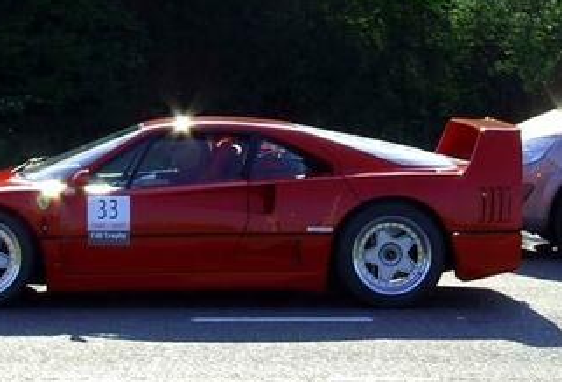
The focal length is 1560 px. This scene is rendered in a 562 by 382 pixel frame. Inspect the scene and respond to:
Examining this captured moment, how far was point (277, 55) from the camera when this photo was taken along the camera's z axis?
21285mm

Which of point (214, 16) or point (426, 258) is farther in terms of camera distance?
point (214, 16)

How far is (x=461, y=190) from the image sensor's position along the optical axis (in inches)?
389

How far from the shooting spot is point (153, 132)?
32.5ft

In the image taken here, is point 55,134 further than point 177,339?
Yes

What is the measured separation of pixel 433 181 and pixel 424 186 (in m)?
0.08

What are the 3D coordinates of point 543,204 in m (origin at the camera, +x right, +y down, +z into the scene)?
(2.02, 0.10, 11.98)

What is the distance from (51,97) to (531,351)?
12.3 metres

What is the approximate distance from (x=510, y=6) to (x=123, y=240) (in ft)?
38.3

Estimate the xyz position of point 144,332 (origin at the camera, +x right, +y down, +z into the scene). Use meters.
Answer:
(-0.79, 0.81, 9.04)

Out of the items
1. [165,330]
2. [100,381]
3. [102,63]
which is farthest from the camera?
[102,63]

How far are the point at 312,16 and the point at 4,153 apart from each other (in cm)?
468

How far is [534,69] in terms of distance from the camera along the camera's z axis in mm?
20014

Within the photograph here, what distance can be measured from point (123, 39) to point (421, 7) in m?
4.03

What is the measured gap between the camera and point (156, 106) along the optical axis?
2144 centimetres

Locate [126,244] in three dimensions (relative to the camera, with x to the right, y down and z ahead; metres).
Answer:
(-0.95, 0.33, 9.60)

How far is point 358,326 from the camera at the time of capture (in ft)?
30.3

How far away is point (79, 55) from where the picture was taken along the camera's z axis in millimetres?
19872

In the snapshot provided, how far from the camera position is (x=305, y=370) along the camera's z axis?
26.2ft

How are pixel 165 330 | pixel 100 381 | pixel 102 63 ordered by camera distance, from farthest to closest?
pixel 102 63, pixel 165 330, pixel 100 381

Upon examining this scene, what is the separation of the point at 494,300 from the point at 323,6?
37.3ft

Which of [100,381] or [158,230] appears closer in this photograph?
[100,381]

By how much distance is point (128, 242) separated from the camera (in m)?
9.60
